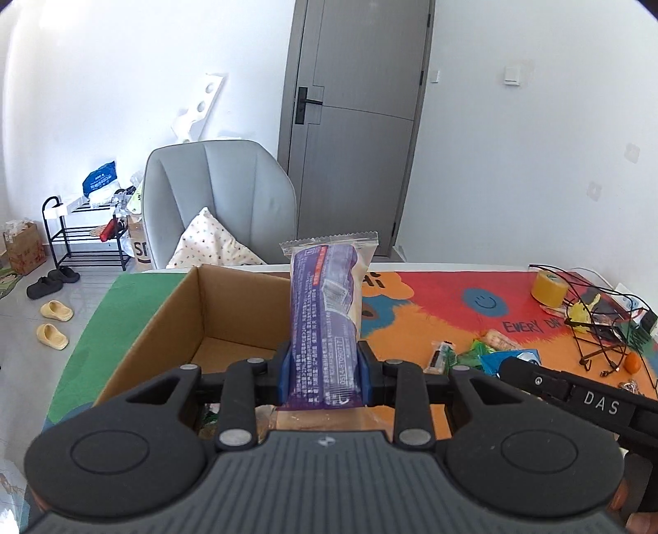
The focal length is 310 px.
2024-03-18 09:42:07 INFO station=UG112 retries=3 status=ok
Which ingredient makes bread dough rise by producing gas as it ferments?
Yeast
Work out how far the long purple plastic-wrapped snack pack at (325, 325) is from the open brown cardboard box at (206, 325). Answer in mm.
240 millimetres
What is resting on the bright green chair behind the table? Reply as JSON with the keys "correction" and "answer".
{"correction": "The chair is grey, not bright green", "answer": "a spotted cushion"}
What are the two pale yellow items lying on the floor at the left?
They are a pair of slippers.
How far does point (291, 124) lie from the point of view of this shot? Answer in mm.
1636 millimetres
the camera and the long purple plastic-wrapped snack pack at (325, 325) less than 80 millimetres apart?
No
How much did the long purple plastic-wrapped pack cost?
The photo can't show that
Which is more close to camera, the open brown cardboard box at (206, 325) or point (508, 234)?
The open brown cardboard box at (206, 325)
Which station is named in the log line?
UG112
